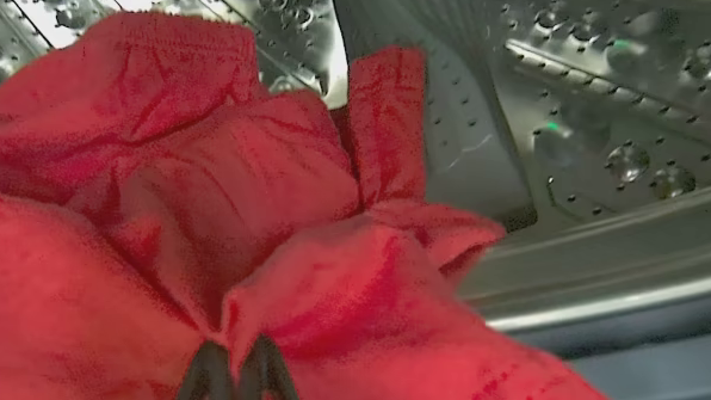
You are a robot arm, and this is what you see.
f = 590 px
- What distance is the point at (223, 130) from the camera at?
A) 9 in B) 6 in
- A)
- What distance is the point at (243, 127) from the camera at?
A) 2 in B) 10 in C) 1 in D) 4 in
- B)
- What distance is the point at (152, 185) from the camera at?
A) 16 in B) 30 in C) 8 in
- C)
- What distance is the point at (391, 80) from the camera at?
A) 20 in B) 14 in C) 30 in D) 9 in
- D)
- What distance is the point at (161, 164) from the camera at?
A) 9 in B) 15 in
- A)
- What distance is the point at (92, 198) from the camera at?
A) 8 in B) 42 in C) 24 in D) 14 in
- A)
